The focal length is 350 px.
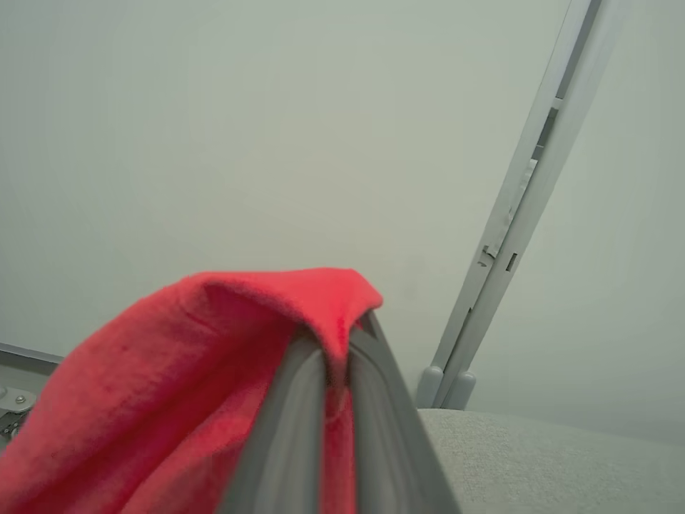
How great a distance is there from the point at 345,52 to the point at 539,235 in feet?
1.481

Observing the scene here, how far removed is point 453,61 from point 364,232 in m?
0.298

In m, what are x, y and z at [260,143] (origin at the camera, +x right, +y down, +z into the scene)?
(-0.133, -0.185, 0.561)

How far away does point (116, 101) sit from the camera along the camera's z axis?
1.730 feet

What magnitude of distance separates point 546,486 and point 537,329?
1.319 feet

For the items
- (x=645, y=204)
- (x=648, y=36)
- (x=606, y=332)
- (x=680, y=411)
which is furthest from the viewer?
(x=680, y=411)

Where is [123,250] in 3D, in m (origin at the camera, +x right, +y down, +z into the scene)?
(-0.403, -0.012, 0.619)

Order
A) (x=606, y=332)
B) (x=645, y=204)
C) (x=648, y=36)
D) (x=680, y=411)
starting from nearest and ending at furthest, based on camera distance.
(x=648, y=36) < (x=645, y=204) < (x=606, y=332) < (x=680, y=411)

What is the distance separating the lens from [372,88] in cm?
53.8

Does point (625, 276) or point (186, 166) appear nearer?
point (186, 166)

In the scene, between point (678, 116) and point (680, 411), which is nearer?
point (678, 116)

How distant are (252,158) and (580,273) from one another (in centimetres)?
62.3

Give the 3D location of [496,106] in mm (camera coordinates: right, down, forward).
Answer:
(243, -237, 556)

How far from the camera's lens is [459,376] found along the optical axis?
72.5cm

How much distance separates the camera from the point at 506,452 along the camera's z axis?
0.386 metres

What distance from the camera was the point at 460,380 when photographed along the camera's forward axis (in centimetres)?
72.5

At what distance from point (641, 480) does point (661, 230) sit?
17.93 inches

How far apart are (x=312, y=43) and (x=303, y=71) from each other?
40 millimetres

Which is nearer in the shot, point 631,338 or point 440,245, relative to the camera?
point 440,245

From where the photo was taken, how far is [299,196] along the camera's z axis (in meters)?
0.597

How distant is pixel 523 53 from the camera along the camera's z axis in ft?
1.740

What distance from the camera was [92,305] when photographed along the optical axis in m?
0.655

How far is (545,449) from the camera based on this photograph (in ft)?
1.314
